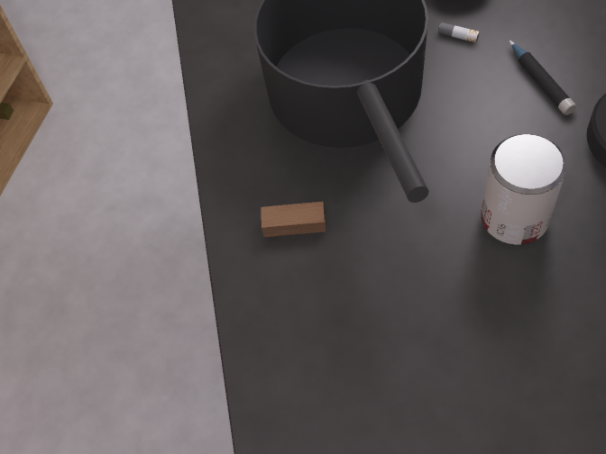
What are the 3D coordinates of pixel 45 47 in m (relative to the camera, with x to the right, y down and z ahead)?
(-0.676, -0.473, 2.176)

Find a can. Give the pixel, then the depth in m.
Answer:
[522, 188], 0.836 m

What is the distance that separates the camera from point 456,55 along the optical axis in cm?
107.3

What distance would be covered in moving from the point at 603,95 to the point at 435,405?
1.372 ft

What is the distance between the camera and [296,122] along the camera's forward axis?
3.283ft

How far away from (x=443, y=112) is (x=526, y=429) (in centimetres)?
39.7

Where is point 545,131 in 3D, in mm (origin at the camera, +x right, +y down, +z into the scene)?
(285, -113, 1002)

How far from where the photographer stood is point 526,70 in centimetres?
104.3

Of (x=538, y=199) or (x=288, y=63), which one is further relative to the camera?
(x=288, y=63)

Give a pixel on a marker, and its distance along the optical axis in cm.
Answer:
(544, 80), 102.0 cm

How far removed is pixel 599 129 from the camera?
0.954 metres

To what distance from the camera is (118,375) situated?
66.40 inches

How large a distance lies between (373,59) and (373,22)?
0.052m

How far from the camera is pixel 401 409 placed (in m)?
0.845

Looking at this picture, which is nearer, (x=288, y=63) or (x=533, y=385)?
(x=533, y=385)

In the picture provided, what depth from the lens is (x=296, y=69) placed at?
1.079m

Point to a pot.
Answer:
[343,59]

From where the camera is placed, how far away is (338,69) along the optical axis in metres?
1.073

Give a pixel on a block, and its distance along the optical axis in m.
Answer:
[293,219], 0.944 m

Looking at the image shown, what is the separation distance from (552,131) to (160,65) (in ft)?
4.325
